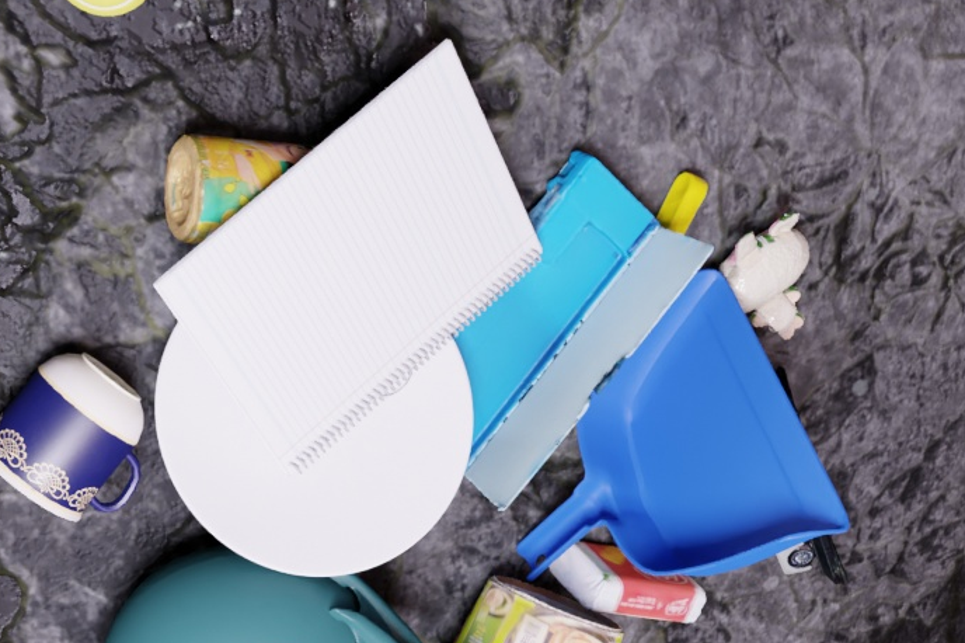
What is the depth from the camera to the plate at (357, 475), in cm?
90.8
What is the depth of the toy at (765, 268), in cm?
102.4
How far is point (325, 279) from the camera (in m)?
0.838
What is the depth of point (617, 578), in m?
1.076
